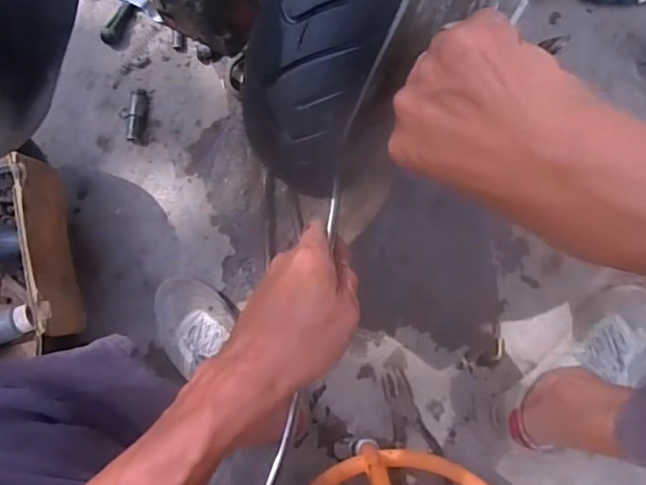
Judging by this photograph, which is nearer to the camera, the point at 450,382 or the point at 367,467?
the point at 367,467

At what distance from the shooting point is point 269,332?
1.177ft

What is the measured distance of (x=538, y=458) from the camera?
747 millimetres

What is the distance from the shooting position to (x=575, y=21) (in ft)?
2.640

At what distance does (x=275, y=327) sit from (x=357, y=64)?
0.574ft

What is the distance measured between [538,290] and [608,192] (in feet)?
1.908

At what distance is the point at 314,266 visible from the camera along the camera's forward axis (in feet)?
1.228

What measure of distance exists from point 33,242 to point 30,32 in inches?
14.31

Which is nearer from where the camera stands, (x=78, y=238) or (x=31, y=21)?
(x=31, y=21)

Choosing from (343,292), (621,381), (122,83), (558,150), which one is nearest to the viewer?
(558,150)

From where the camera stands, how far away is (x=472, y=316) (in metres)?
0.758

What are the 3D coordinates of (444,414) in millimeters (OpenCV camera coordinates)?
(162, 229, 747)

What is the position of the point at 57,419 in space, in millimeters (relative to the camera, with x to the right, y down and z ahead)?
(-190, 127, 390)

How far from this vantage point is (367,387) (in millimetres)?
751

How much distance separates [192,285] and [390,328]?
0.910 ft

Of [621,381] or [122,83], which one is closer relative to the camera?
[621,381]

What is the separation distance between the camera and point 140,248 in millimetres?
770

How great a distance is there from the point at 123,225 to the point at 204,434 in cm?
51.9

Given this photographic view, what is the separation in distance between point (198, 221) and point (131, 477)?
491mm

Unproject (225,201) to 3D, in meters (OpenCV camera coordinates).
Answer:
(-0.140, -0.060, 0.775)

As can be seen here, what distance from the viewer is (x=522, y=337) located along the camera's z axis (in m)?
0.757

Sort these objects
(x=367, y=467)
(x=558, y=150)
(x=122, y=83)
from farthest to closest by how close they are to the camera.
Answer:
(x=122, y=83), (x=367, y=467), (x=558, y=150)

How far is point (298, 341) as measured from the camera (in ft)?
1.177
